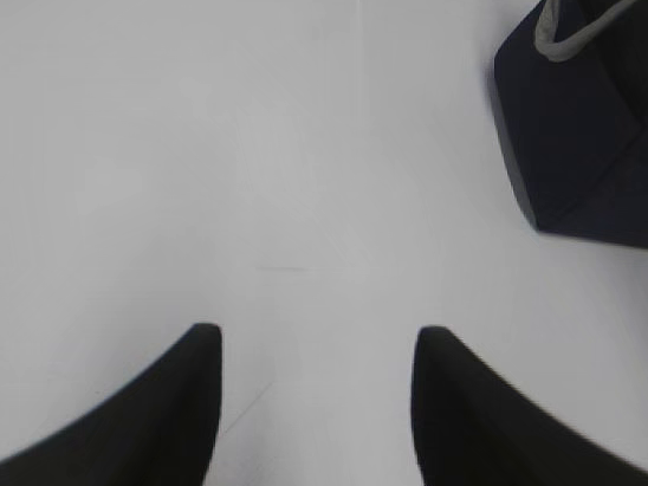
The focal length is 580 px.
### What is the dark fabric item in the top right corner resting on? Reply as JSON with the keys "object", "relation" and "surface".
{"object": "dark fabric item", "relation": "on", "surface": "white surface"}

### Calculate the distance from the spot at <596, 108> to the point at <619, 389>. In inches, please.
roughly 7.4 in

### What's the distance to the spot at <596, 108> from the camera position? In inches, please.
roughly 16.0 in

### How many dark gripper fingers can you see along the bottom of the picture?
There are two gripper fingers.

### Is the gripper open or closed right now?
It's open.

